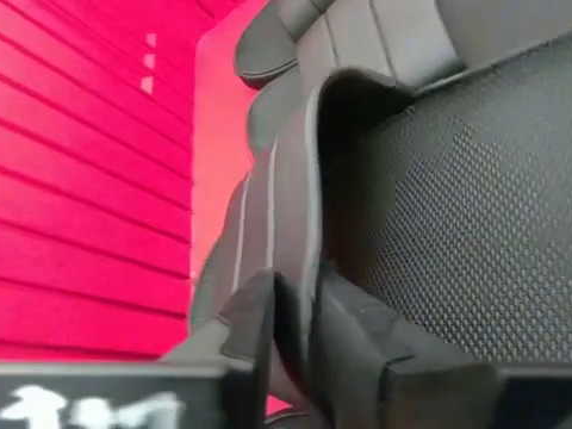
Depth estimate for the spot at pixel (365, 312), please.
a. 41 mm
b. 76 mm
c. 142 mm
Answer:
b. 76 mm
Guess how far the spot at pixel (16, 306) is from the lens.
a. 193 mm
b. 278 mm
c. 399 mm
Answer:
a. 193 mm
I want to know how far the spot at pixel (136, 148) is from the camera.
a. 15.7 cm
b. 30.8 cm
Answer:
b. 30.8 cm
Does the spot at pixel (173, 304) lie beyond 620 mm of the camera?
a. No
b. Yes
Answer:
a. No
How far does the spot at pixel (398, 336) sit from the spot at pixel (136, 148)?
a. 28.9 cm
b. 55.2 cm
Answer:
a. 28.9 cm
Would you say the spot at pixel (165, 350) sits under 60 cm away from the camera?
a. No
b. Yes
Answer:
b. Yes
